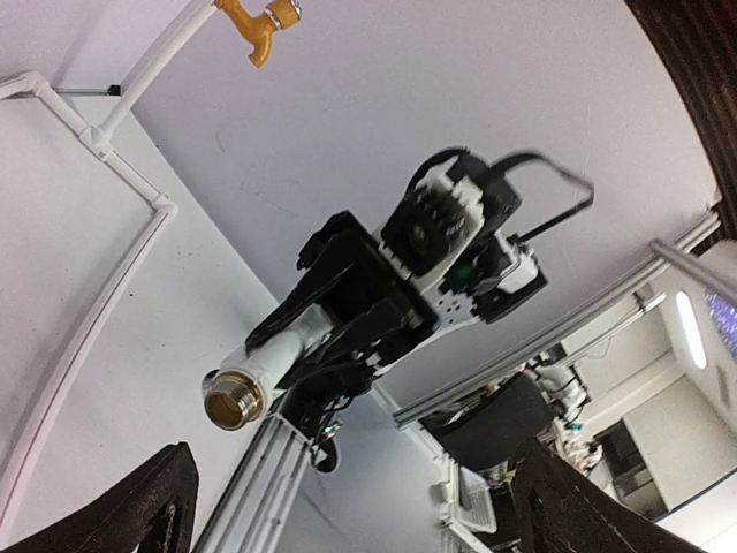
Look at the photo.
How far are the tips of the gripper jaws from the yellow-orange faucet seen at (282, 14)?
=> Around 0.440 metres
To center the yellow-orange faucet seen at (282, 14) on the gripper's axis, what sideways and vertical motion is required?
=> 0.086 metres left and 0.184 metres up
